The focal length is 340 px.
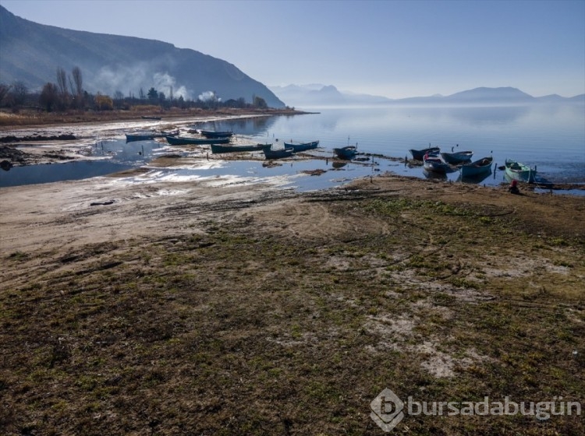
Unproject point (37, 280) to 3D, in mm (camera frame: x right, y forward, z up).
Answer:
(-10594, 14258, -2604)

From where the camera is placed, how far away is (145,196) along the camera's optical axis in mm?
31891

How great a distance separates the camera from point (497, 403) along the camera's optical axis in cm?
833

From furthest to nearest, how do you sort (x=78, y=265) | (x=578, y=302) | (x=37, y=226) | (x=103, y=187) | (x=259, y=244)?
(x=103, y=187) → (x=37, y=226) → (x=259, y=244) → (x=78, y=265) → (x=578, y=302)

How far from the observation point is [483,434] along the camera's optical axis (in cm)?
754

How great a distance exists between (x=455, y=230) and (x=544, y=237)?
4.79 m

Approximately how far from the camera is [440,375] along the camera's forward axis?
9.23 m

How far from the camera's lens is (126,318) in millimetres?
11539

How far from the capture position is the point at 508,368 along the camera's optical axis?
371 inches

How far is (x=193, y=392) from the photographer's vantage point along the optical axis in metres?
8.54

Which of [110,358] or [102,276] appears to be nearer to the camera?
[110,358]

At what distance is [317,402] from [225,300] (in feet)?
19.2

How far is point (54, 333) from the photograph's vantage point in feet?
35.0

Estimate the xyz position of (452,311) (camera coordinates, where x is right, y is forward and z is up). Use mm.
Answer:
(5777, 12391, -3359)

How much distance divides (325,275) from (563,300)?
910 cm

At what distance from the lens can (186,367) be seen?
30.7 ft

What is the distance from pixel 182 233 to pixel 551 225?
23136 mm

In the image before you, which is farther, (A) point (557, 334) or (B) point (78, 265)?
(B) point (78, 265)

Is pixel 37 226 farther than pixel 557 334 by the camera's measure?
Yes

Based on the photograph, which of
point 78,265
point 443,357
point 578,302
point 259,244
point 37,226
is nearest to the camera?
point 443,357

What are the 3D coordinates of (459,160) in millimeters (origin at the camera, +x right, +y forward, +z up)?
(27019, 55781, 9302)

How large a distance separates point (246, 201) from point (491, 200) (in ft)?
66.7

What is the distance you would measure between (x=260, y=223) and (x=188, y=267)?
7.82 metres
